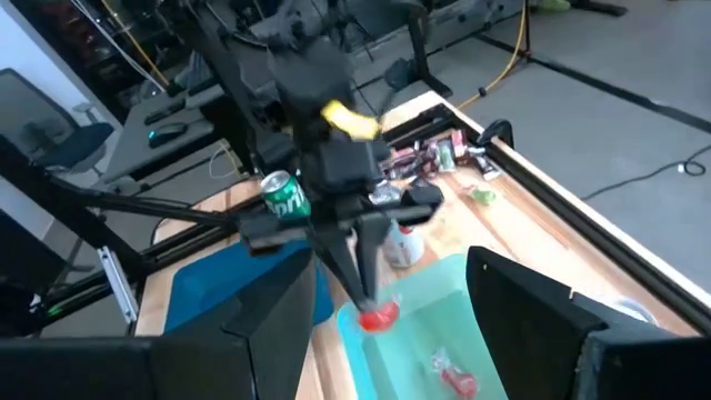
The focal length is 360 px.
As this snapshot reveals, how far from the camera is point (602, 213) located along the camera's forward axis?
4.871ft

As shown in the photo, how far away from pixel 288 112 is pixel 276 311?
0.848 feet

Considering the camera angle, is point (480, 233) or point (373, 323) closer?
point (373, 323)

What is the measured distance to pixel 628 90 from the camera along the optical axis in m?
1.968

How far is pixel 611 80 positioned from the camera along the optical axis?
2077mm

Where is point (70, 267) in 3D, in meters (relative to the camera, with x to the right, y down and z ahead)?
(-2.053, 0.472, 2.502)

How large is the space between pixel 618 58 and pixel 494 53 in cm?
82.4

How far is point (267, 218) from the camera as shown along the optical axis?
309 millimetres

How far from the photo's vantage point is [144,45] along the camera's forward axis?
276.5 cm

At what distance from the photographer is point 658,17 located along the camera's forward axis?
2363mm

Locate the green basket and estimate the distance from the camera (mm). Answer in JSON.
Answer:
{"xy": [417, 322], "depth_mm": 485}

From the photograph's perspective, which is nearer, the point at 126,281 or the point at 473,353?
the point at 473,353

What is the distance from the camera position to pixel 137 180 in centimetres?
110.0

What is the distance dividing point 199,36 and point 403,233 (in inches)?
15.20

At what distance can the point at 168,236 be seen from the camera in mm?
804

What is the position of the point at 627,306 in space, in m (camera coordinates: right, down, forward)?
(0.227, 0.091, 0.306)

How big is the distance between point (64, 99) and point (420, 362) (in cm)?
367.3

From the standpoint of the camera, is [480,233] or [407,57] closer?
[480,233]
